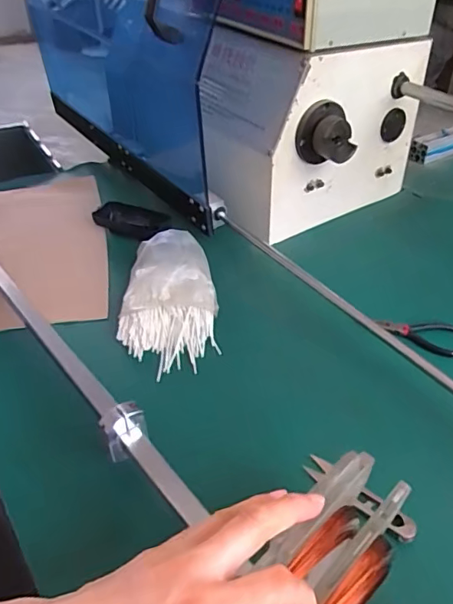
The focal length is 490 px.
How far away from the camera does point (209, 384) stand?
1.753ft

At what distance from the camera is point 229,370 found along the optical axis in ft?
1.773

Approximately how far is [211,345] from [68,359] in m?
0.152

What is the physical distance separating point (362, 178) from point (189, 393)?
0.457 m

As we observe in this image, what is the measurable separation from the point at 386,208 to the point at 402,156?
9.2 centimetres

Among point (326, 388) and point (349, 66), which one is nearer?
point (326, 388)

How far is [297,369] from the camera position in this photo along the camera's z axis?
0.522 metres

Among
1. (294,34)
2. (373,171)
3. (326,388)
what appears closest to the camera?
(326,388)

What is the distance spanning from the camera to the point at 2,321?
612 millimetres

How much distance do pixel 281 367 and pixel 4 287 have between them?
332 millimetres

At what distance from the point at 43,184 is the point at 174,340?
0.467 meters

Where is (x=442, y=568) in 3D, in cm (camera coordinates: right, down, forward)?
(18.6, 22.7, 41.9)

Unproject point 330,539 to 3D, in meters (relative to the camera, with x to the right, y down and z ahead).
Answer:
(0.063, 0.140, 0.298)

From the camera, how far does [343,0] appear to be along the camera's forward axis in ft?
1.841

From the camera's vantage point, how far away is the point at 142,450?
425 mm

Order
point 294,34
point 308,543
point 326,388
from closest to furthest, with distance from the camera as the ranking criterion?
point 308,543 → point 326,388 → point 294,34

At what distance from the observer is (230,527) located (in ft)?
0.849

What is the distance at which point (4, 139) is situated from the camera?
234.4cm

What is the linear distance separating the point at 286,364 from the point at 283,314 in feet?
0.205

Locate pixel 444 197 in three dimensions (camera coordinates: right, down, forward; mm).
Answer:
(400, -191, 845)

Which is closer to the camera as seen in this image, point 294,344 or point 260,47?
point 294,344

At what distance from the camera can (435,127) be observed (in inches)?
40.32

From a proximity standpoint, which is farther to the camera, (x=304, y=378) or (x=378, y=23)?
(x=378, y=23)
